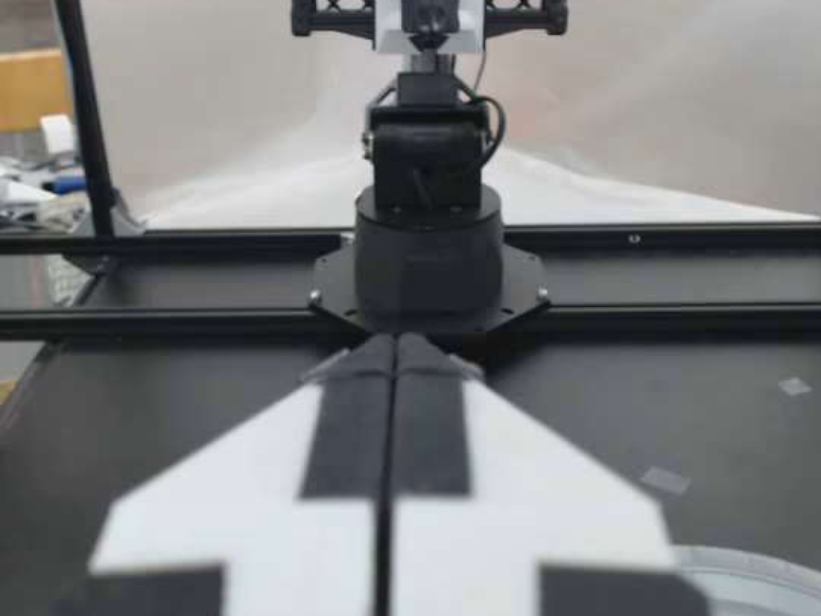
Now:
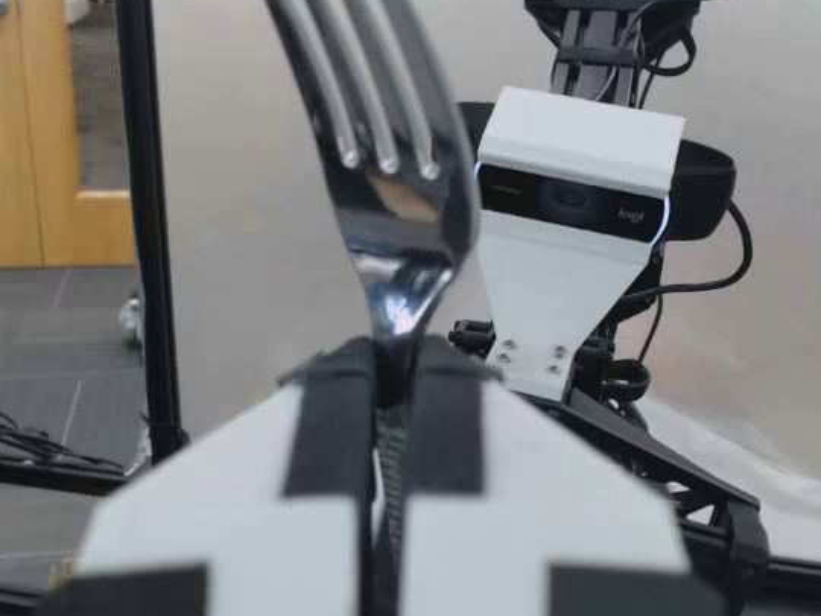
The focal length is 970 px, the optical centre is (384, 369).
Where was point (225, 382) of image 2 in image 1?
[143, 143]
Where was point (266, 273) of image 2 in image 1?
[167, 42]
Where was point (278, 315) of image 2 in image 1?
[181, 80]
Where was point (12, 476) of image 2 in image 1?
out of view
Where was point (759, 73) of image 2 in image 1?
out of view
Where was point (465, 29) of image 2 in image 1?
out of view
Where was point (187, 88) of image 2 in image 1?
out of view
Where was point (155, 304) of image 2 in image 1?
[78, 75]
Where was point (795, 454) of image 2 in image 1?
[602, 164]
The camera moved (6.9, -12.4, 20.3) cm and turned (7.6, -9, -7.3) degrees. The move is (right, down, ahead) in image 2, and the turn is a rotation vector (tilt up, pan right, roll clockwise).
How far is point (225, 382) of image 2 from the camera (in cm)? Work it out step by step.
Same point in image 1: (143, 143)
Lens distortion: small
Corrected for the turn = (143, 143) rotated by (-7.6, 9, 7.3) degrees = (324, 261)
Shift in y = 261 − 382 = -121 px
Pixels from centre = 261 − 369 = -108 px
Depth = (focal length × move down − pixels from centre × move ahead) / shift = (970 × (-12.4) − (-108) × 20.3) / (-121) = (-12028 − (-2192.4)) / (-121) = -9835.6 / (-121) = 81.3 cm
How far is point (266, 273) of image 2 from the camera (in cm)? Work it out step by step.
Same point in image 1: (167, 42)
Lens distortion: small
Corrected for the turn = (167, 42) rotated by (-7.6, 9, 7.3) degrees = (360, 171)
Shift in y = 171 − 273 = -102 px
Pixels from centre = 171 − 369 = -198 px
Depth = (focal length × move down − pixels from centre × move ahead) / shift = (970 × (-12.4) − (-198) × 20.3) / (-102) = (-12028 − (-4019.4)) / (-102) = -8008.6 / (-102) = 78.5 cm
